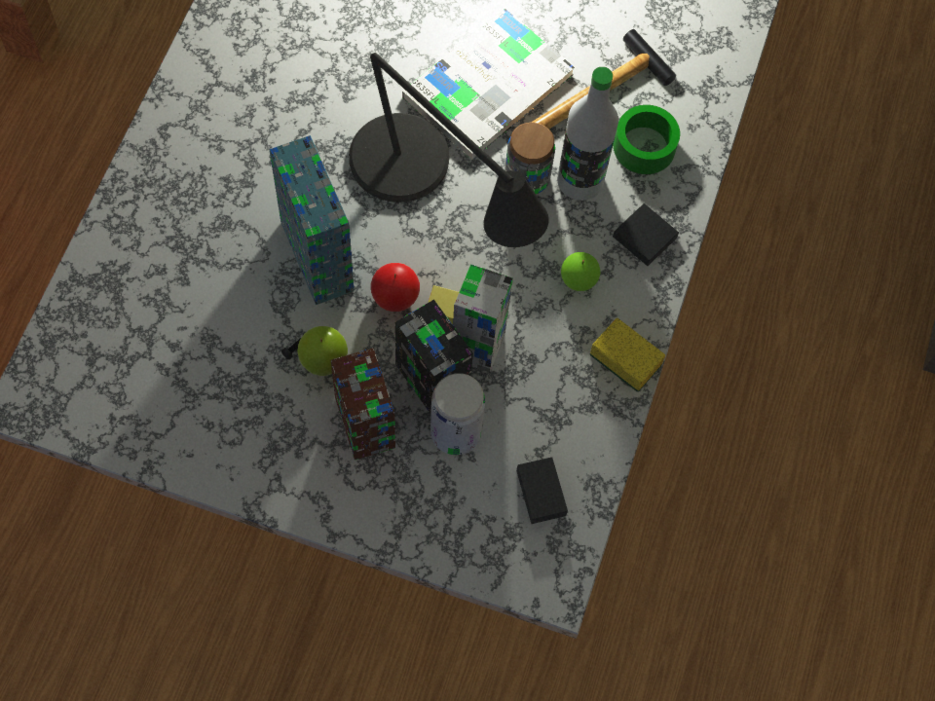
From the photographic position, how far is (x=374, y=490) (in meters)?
2.227

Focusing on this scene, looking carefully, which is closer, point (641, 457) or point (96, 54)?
point (641, 457)

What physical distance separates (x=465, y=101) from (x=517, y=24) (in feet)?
0.582

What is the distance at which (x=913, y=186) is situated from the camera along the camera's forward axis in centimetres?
336.9

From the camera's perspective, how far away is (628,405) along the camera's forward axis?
229.5 centimetres

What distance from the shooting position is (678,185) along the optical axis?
2.451 meters

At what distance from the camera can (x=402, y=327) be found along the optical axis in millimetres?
2159

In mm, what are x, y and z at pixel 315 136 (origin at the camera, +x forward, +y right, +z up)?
(2462, -249, 349)

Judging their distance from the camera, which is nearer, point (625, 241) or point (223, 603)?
point (625, 241)

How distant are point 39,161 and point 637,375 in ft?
5.405

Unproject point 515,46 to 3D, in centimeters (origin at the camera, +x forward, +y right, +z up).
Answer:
(252.0, 8.0, 50.8)

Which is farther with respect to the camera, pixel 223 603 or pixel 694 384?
pixel 694 384

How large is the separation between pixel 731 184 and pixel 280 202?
4.510 ft

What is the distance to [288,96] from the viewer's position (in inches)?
98.05

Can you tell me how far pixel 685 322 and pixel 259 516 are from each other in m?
1.304

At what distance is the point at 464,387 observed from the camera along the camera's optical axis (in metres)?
2.136

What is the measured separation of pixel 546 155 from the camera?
233.6cm
